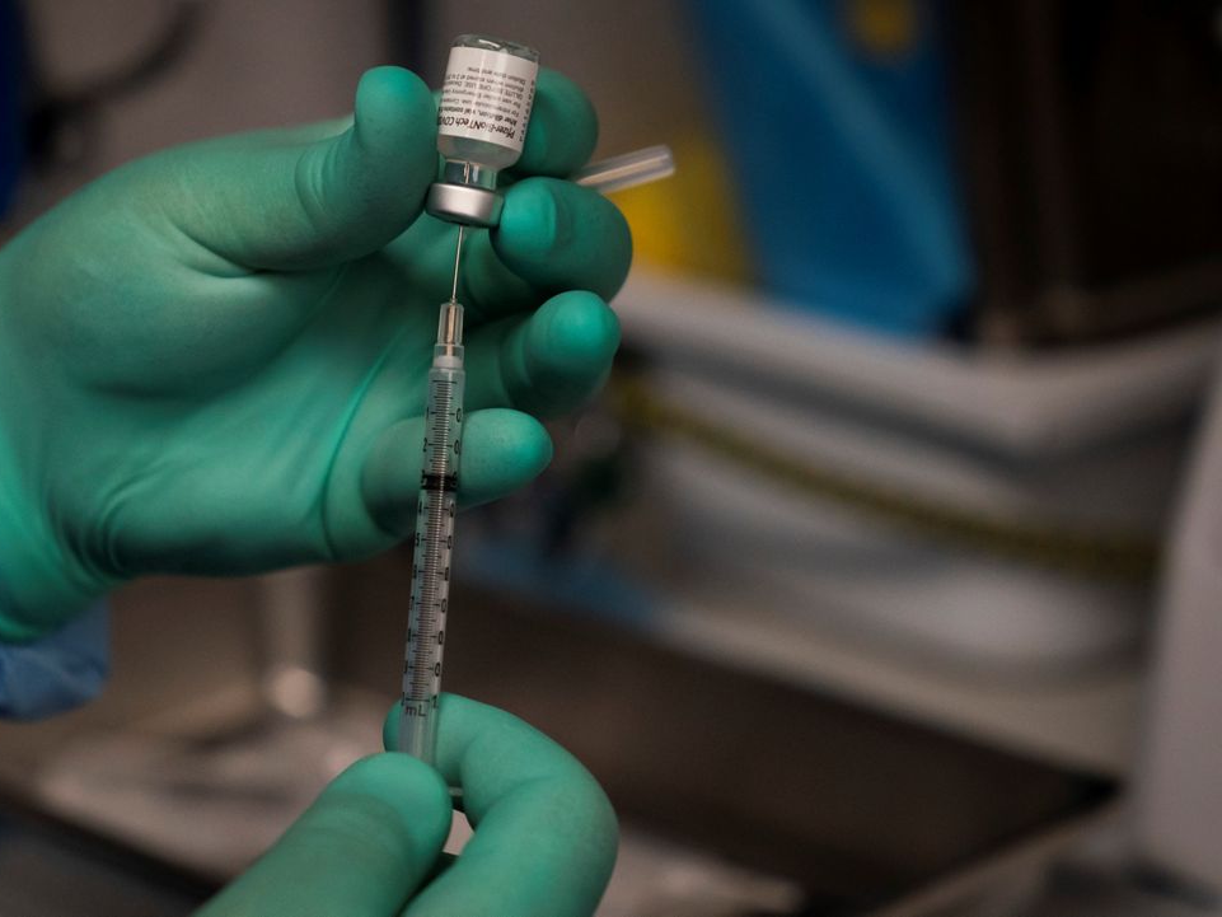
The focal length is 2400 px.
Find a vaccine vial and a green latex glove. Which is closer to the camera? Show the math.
Vaccine vial: at (480, 126), depth ≈ 41.8 cm
Green latex glove: at (218, 361), depth ≈ 47.6 cm
Comparison: 41.8 < 47.6
Closer: vaccine vial
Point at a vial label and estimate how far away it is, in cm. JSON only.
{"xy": [487, 97], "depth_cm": 41.7}
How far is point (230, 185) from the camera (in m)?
0.451
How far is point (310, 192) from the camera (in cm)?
43.5
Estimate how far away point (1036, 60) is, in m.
0.684
